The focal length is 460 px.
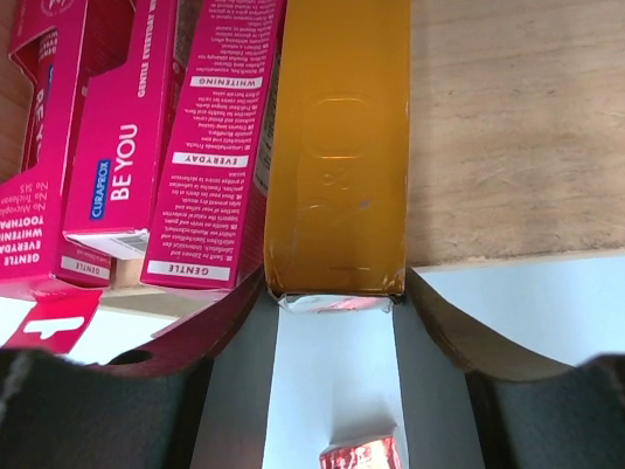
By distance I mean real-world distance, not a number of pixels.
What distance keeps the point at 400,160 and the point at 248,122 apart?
6.0 cm

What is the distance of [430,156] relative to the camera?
17.5cm

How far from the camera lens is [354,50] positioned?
5.08 inches

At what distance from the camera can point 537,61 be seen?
0.574 feet

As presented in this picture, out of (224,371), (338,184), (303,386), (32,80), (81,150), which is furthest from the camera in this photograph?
(303,386)

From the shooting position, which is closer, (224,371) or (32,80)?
(224,371)

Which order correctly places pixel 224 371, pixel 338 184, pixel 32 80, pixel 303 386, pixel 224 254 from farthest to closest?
pixel 303 386 → pixel 32 80 → pixel 224 254 → pixel 338 184 → pixel 224 371

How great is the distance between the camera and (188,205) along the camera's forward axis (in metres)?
0.150

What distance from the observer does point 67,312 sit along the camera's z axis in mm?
182

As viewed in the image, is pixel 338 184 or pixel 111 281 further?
pixel 111 281

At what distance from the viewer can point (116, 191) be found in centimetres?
15.7

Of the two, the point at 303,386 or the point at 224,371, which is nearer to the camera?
the point at 224,371

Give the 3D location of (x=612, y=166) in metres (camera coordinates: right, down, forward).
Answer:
(0.110, -0.025, 0.159)

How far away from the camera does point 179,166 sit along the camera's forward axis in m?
0.155

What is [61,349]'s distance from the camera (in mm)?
170

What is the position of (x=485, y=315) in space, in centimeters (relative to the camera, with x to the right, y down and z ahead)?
(13.7, 6.4, 35.6)

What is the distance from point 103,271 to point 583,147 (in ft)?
0.614

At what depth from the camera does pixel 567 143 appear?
0.164 meters

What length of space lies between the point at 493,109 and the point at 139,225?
0.137 metres

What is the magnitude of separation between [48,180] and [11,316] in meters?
0.357

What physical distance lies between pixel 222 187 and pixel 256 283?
4.2 centimetres

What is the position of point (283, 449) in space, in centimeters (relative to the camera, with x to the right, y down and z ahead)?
(-2.2, 16.9, 36.3)

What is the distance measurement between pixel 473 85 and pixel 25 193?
17.4 centimetres
